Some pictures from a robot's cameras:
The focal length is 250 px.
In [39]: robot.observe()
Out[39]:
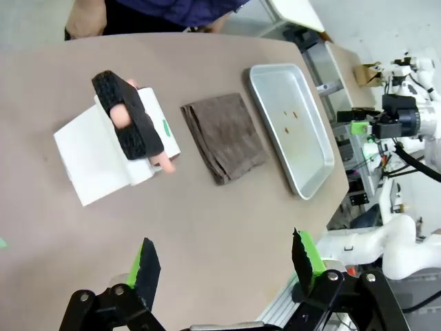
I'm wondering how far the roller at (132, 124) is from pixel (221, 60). 16.0 inches
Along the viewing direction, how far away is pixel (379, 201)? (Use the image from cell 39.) 70.0 inches
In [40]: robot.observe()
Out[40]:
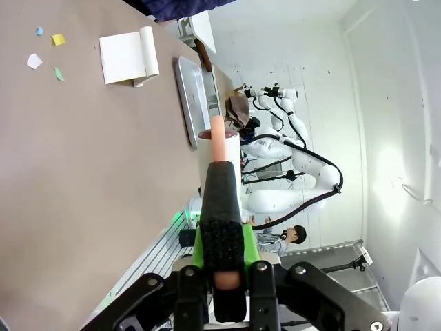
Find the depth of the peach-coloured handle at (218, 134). 6.7 inches
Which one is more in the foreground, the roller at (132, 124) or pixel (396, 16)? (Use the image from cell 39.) the roller at (132, 124)
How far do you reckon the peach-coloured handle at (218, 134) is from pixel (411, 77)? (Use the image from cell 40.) 105.9 inches
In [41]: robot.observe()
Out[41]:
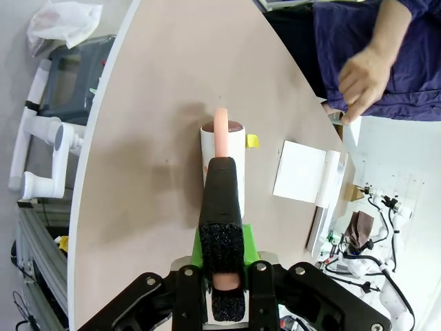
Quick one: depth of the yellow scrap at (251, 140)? 13.2 inches
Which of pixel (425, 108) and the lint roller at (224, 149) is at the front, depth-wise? the lint roller at (224, 149)
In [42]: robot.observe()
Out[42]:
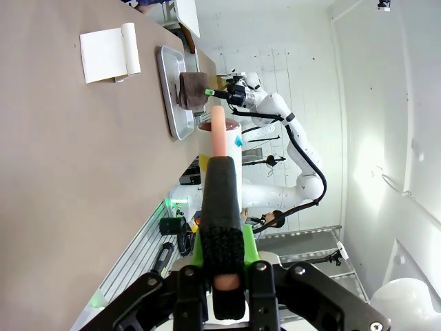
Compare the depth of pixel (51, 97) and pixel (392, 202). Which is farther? pixel (392, 202)
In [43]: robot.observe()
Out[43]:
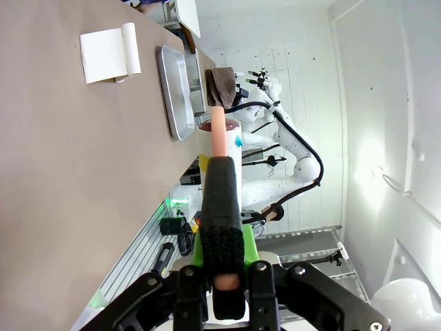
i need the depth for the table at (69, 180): 13.8 inches
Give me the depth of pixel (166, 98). 32.7 inches
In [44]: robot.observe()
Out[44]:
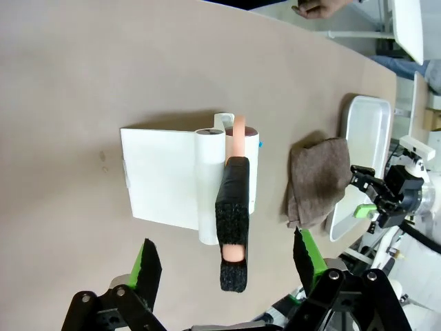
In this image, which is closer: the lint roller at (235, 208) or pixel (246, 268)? the lint roller at (235, 208)
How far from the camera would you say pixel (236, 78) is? 11.8 inches
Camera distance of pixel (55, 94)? 7.2 inches
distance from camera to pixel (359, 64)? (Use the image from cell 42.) 109.2 inches
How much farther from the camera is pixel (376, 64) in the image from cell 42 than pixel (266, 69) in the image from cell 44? 79.3 inches
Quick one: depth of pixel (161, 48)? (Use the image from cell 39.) 16.3 inches
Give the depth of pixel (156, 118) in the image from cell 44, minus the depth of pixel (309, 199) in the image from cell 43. -165.6 inches
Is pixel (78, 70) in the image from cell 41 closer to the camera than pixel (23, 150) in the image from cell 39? no
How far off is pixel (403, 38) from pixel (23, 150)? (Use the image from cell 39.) 156.7 inches
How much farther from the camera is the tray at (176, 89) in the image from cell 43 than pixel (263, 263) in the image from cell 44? 20.5 inches
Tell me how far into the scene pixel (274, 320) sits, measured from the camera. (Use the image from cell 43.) 3.0 inches
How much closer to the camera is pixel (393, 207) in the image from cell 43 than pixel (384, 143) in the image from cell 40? 18.2 inches
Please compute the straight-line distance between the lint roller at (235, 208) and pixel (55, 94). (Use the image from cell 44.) 7.5 inches
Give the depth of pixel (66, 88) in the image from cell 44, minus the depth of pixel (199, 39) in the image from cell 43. -141.6 inches
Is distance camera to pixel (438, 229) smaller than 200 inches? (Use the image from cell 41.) yes
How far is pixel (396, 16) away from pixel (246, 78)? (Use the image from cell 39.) 139.3 inches
